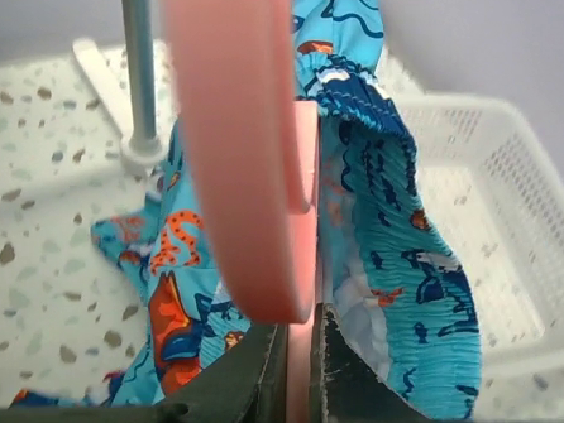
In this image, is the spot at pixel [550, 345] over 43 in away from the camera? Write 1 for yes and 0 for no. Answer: 0
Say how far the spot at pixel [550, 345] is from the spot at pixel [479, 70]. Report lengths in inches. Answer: About 16.9 in.
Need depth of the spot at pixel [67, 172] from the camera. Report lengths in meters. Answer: About 0.579 m.
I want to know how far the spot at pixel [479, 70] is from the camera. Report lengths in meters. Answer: About 0.749 m.
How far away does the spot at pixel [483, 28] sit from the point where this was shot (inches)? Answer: About 28.4 in.
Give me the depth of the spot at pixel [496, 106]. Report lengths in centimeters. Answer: About 63.7 cm.
